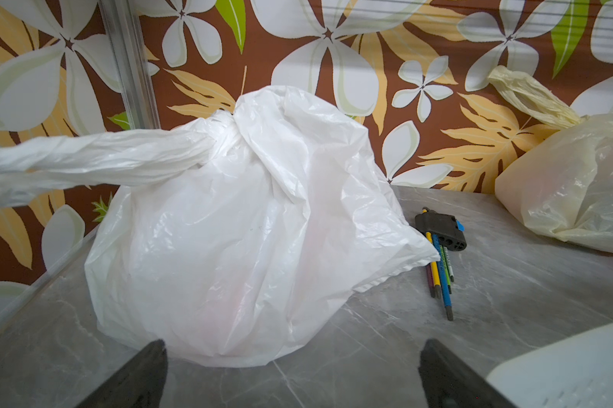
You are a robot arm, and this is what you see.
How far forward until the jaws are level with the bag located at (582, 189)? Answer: around 23.2 cm
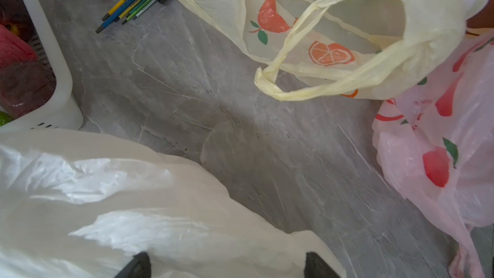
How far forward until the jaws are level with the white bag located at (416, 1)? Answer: around 12.6 cm
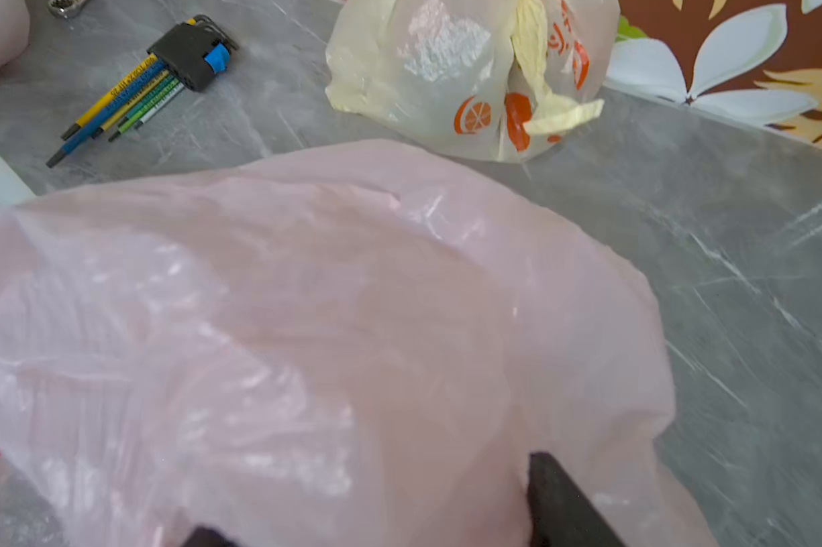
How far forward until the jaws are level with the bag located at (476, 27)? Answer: around 26.5 cm
